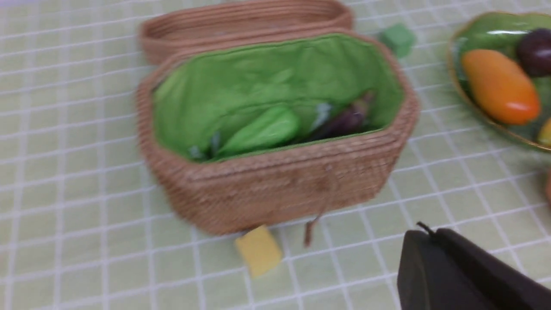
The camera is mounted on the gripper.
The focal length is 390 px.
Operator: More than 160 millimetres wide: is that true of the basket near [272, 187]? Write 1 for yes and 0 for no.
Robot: 1
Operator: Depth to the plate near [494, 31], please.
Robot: I'd estimate 559 millimetres.
